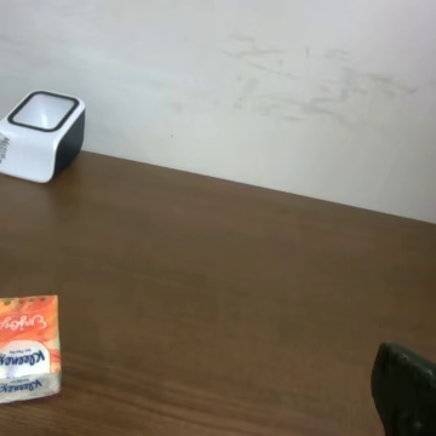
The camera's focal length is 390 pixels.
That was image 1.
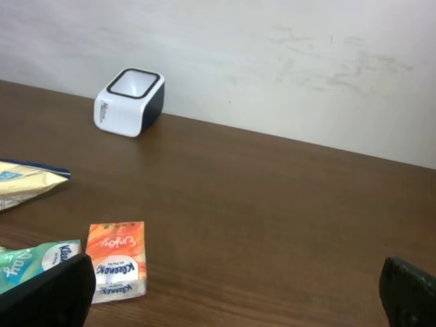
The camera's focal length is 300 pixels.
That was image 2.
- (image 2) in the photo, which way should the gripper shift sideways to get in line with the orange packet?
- Left.
